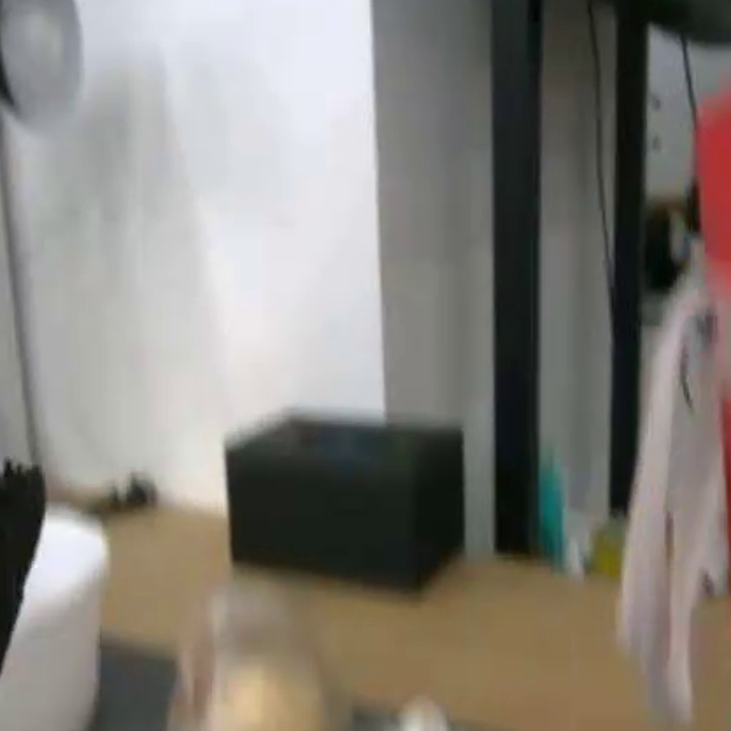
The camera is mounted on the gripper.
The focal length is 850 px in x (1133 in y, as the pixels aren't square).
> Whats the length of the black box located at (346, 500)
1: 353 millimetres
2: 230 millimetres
2
